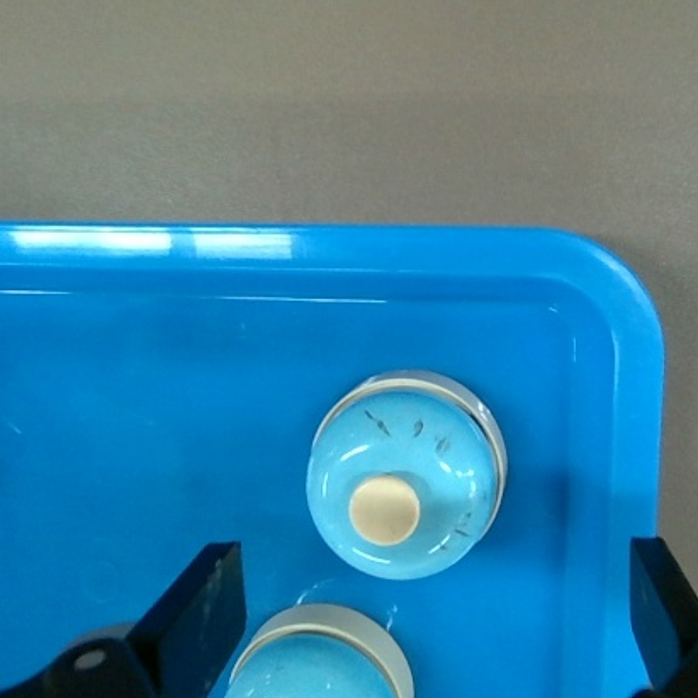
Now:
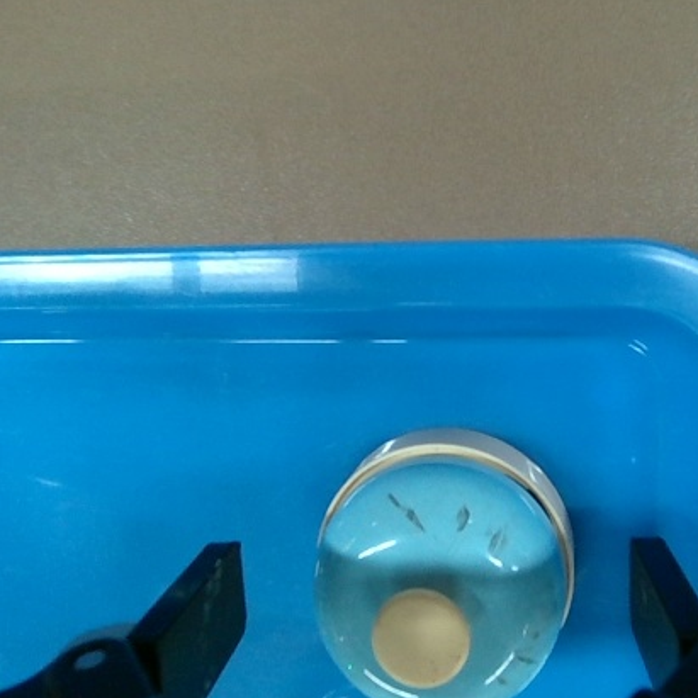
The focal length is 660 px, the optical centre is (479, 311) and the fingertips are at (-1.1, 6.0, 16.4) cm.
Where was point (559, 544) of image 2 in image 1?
[491, 456]
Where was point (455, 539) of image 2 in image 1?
[412, 442]
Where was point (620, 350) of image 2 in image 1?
[543, 314]
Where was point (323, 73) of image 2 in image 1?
[325, 92]
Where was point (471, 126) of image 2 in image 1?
[438, 138]
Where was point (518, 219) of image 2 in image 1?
[472, 211]
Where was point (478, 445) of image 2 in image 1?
[435, 382]
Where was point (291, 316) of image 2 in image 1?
[295, 279]
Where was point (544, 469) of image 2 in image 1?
[487, 406]
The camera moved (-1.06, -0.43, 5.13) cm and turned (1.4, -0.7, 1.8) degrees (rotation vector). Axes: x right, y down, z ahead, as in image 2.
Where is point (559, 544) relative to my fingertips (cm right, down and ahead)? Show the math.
In image 1: (491, 456)
Lens distortion: small
Without the rotation = (491, 456) rotated by (-1.4, 0.7, -1.8) degrees = (504, 472)
Shift in y = 472 - 544 = -72 px
Pixels from centre = 472 - 311 = 161 px
Depth = (focal length * move down - pixels from centre * move ahead) / shift = (660 * (-0.43) - 161 * 5.13) / (-72) = (-283.8 - 825.93) / (-72) = -1109.73 / (-72) = 15.4 cm
Right of the camera = (x - centre x) * depth / focal length = (559 - 479) * 15.4 / 660 = 1.9 cm
Down from the camera = (y - centre y) * depth / focal length = (544 - 311) * 15.4 / 660 = 5.4 cm
From the fingertips = (right, down, depth) - fingertips = (1.9, 5.4, 15.4) - (-1.1, 6.0, 16.4) = (3.0, -0.6, -1.0) cm
Between the fingers? maybe
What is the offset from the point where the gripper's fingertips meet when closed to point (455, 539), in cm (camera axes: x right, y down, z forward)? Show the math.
In image 1: (412, 442)
Lens distortion: small
Without the rotation = (412, 442) rotated by (-1.4, 0.7, -1.8) degrees = (424, 461)
Shift in y = 461 - 539 = -78 px
Pixels from centre = 461 - 311 = 150 px
Depth = (focal length * move down - pixels from centre * move ahead) / shift = (660 * (-0.43) - 150 * 5.13) / (-78) = (-283.8 - 769.5) / (-78) = -1053.3 / (-78) = 13.5 cm
Right of the camera = (x - centre x) * depth / focal length = (455 - 479) * 13.5 / 660 = -0.5 cm
Down from the camera = (y - centre y) * depth / focal length = (539 - 311) * 13.5 / 660 = 4.7 cm
From the fingertips = (right, down, depth) - fingertips = (-0.5, 4.7, 13.5) - (-1.1, 6.0, 16.4) = (0.6, -1.3, -2.9) cm
Between the fingers? maybe
